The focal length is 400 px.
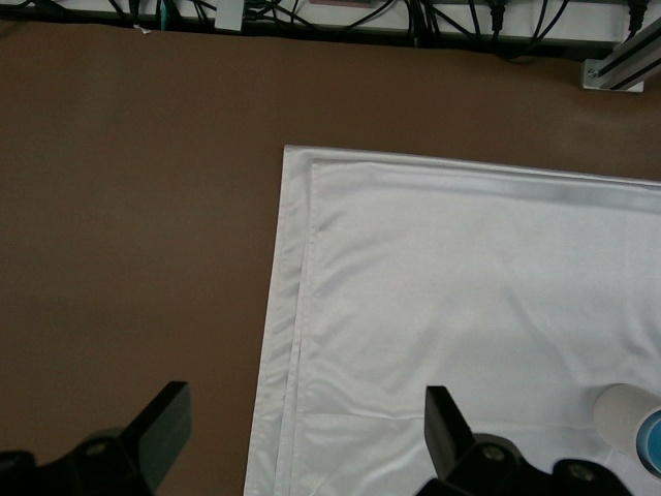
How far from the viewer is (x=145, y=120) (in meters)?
0.573

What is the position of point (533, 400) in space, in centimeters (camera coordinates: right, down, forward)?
(27.7, 20.5, 55.1)

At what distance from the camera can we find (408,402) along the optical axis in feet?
1.824

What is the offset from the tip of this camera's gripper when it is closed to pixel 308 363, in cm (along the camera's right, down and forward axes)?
(-2.5, 9.3, 39.6)

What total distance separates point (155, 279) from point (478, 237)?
460 millimetres

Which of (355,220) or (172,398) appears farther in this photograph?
(355,220)

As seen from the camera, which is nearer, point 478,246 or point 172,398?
point 172,398

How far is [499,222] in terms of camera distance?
0.553m

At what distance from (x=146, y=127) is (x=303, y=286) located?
1.057 ft

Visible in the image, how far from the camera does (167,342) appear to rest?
1.869 ft

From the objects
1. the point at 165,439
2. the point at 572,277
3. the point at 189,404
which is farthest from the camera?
the point at 572,277

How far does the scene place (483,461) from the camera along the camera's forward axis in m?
0.101

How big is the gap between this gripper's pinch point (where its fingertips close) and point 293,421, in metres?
0.436

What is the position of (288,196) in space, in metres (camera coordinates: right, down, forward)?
(-0.063, -0.078, 0.562)

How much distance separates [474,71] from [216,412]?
0.604m

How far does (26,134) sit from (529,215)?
0.729m

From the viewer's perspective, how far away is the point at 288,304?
56.2 cm

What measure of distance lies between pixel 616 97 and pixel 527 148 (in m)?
0.141

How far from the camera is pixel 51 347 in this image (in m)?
0.574

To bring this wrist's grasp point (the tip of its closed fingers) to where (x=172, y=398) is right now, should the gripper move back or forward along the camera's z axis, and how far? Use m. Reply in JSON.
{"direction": "back", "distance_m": 0.029}

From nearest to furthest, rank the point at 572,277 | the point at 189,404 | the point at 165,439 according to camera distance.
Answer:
1. the point at 165,439
2. the point at 189,404
3. the point at 572,277

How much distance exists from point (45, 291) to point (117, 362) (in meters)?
0.146

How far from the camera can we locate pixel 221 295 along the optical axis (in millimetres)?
568

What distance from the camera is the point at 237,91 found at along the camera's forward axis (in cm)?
56.9

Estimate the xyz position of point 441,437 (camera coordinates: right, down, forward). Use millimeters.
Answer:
(34, 58, 126)

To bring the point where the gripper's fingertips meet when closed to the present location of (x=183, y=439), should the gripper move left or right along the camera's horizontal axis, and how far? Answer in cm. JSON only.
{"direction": "left", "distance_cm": 4.5}

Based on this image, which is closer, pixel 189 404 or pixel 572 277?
pixel 189 404
